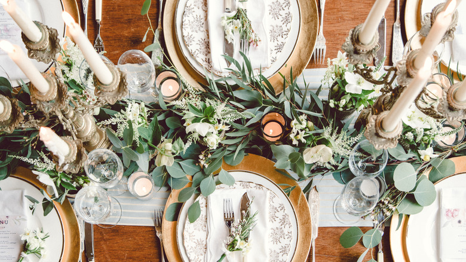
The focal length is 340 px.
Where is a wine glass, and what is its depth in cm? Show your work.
Pixel: (97, 206)
Endpoints: (76, 194), (119, 219)
Apparent size = sqrt((119 - 76)**2 + (219 - 194)**2) = 50 px
True size ~ 10.2 cm
Distance from the camera = focal length * true size / apparent size = 340 * 10.2 / 50 = 69.4 cm
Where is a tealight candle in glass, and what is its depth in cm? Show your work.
Pixel: (168, 85)
Endpoints: (162, 71), (174, 100)
Apparent size = sqrt((174 - 162)**2 + (100 - 71)**2) = 31 px
True size ~ 6.4 cm
Distance from the camera = focal length * true size / apparent size = 340 * 6.4 / 31 = 70.2 cm
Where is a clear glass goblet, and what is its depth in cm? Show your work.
Pixel: (356, 200)
Endpoints: (338, 220), (374, 180)
Apparent size = sqrt((374 - 338)**2 + (220 - 180)**2) = 54 px
True size ~ 11.0 cm
Distance from the camera = focal length * true size / apparent size = 340 * 11.0 / 54 = 69.3 cm
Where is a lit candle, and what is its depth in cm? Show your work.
Pixel: (407, 97)
Endpoints: (385, 130), (431, 59)
Apparent size = sqrt((431 - 385)**2 + (130 - 59)**2) = 85 px
True size ~ 10.5 cm
Distance from the camera = focal length * true size / apparent size = 340 * 10.5 / 85 = 42.0 cm
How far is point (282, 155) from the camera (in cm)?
63.7
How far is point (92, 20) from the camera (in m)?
0.77
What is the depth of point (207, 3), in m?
0.74
